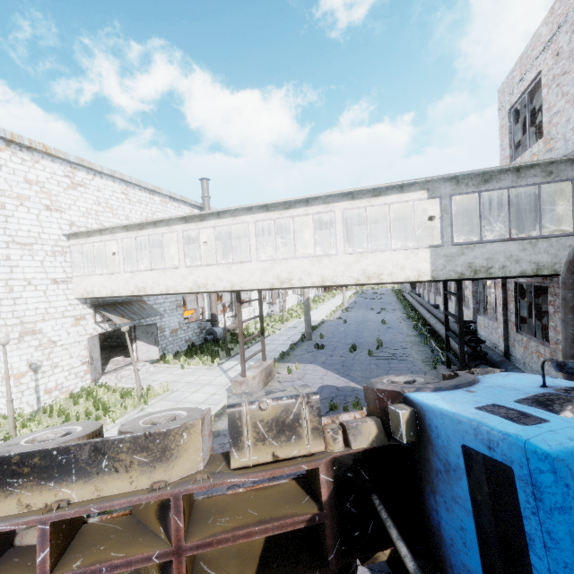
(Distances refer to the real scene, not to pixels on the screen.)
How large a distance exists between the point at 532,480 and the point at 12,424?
45.5 ft

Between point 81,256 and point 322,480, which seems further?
point 81,256

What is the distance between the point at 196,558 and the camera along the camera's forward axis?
13.9 feet

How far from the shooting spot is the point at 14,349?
450 inches

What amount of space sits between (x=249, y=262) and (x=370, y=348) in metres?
11.0

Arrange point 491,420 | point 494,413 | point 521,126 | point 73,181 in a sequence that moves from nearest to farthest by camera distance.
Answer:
point 491,420 → point 494,413 → point 521,126 → point 73,181

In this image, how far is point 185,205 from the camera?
21938 millimetres

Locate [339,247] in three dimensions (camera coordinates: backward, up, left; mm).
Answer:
(-9688, 1317, -1771)

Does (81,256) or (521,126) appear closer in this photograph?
(521,126)

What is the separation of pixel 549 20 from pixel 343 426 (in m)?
13.3

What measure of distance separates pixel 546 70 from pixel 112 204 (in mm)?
19291

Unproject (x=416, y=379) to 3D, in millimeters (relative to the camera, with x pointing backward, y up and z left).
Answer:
(-5625, -1819, -2540)

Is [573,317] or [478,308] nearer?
[573,317]

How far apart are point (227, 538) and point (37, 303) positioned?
13328 mm

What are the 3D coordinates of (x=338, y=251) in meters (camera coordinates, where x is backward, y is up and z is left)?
(-9.70, 1.20, -1.74)

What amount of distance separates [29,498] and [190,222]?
949cm

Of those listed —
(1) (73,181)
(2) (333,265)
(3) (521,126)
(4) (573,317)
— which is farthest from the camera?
(1) (73,181)

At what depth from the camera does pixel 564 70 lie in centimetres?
820

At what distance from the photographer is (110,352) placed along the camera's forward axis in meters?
19.8

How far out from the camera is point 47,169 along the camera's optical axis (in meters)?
12.9

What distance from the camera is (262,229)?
562 inches

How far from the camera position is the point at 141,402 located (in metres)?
11.4

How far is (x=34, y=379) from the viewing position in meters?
12.0
